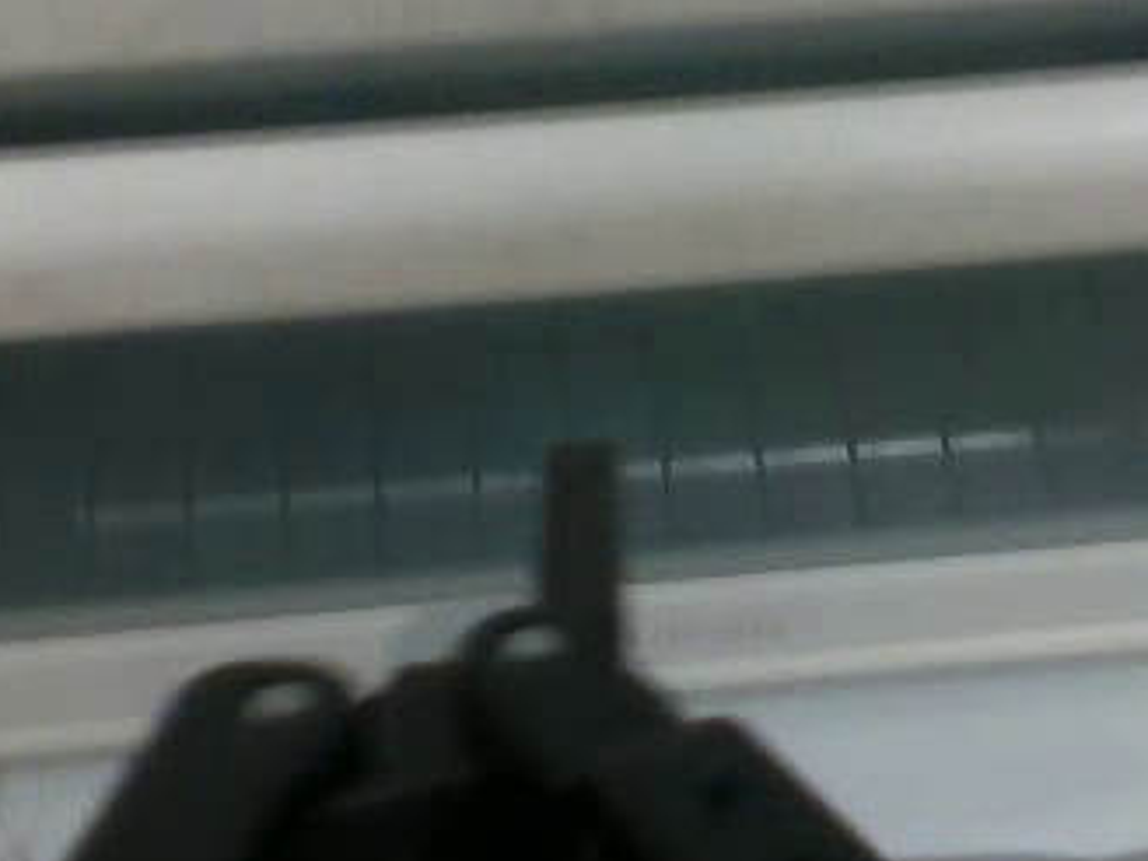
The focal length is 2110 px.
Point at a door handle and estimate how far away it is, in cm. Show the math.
Position in the image: (600, 211)
Edge pixels: (592, 122), (605, 289)
Size in the image = sqrt((605 - 592)**2 + (289 - 122)**2) = 168 px
Real size ~ 2.2 cm
Distance = focal length * real size / size in the image = 2110 * 2.2 / 168 = 27.6 cm
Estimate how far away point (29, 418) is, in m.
0.55
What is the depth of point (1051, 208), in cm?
27.8
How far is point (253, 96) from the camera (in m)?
0.32
